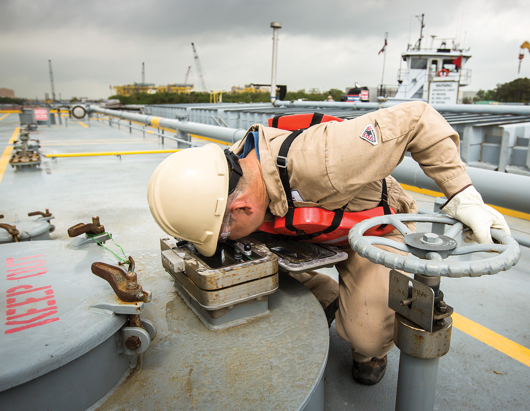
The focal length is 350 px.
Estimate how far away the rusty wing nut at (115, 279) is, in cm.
112.7
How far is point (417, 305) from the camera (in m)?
1.152
